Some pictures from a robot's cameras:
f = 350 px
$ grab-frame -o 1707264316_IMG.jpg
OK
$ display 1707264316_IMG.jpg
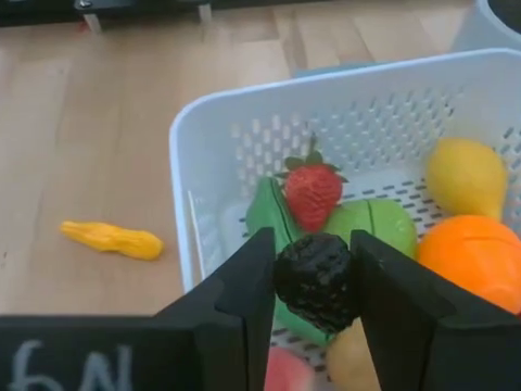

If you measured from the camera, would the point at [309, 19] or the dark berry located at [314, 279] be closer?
dark berry located at [314, 279]
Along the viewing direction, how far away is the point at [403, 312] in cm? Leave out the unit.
7
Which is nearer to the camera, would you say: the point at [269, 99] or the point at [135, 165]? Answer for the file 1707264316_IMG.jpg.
point at [269, 99]
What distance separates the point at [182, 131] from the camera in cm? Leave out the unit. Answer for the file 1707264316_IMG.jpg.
16
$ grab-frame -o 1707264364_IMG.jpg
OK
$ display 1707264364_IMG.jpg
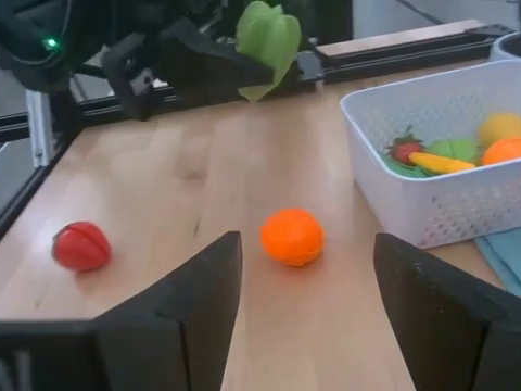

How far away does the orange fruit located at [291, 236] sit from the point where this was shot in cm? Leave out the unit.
29
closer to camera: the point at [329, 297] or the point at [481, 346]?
point at [481, 346]
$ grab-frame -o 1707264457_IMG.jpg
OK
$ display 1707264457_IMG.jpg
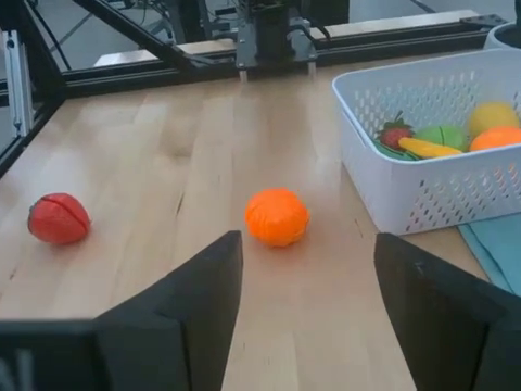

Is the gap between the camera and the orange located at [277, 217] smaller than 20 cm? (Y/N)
N
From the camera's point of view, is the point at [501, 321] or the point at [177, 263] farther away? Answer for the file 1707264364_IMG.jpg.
point at [177, 263]
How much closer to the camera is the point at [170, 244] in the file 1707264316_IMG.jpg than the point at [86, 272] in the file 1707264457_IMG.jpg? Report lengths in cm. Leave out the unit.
8
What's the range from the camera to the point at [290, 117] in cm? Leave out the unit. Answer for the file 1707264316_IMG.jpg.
19
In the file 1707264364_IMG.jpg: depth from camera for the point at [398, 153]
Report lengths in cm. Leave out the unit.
35
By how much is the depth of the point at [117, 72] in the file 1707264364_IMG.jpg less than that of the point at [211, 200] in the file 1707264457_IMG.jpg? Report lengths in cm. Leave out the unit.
12
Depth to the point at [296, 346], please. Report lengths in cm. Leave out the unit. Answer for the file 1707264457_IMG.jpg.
24
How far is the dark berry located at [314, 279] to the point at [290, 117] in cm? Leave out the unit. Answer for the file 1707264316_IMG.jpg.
12
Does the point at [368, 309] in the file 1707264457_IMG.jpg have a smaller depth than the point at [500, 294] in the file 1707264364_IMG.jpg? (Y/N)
N
